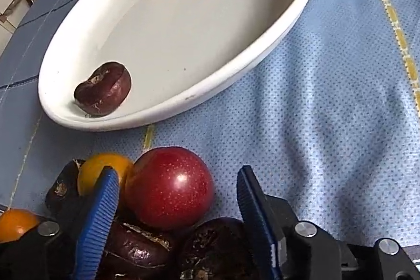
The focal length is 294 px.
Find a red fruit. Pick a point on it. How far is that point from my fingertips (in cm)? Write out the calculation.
Where the fingertips would meet: pixel (181, 179), depth ≈ 12.9 cm
Red fruit: pixel (170, 187), depth ≈ 11.6 cm
Forward = object depth - fingertip depth = 11.6 - 12.9 = -1.3 cm
Right of the fingertips ≈ -0.5 cm
Down from the fingertips ≈ 0.0 cm
Distance = √(forward² + right² + down²) = √((-1.3)² + (-0.5)² + 0.0²) = 1.4 cm
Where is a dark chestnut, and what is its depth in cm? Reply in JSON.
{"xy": [103, 87], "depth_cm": 18.5}
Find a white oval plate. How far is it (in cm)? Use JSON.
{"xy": [272, 41], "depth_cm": 12.5}
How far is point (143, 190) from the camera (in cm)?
11.9
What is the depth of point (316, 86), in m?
0.140
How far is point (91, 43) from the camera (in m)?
0.281
